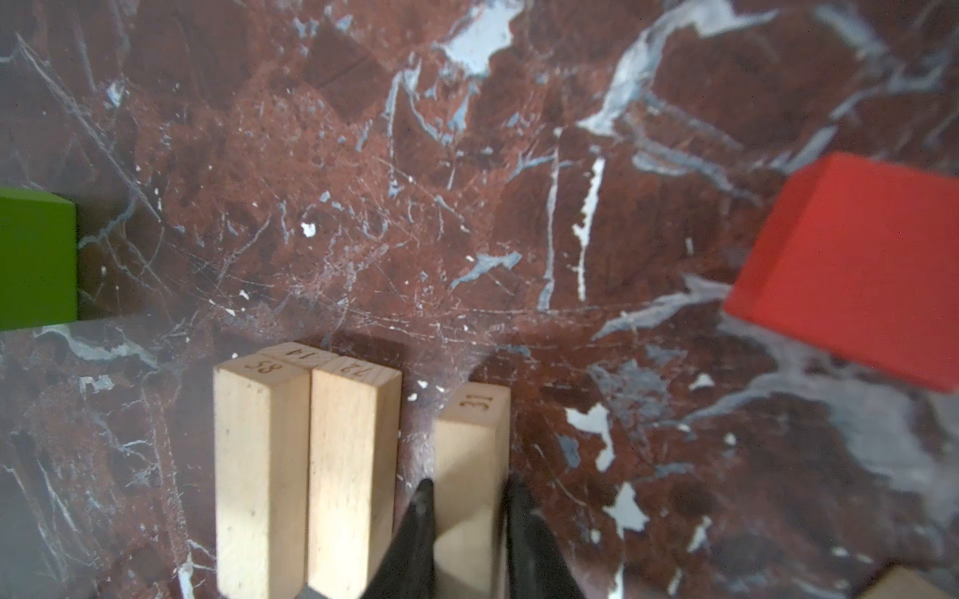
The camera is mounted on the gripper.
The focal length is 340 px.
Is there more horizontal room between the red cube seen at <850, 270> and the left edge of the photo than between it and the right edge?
yes
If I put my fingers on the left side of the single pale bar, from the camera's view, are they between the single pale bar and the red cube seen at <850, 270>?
no
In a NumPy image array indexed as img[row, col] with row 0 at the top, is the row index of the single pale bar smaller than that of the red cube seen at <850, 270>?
no
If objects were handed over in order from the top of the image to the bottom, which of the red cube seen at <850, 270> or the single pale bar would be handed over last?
the single pale bar
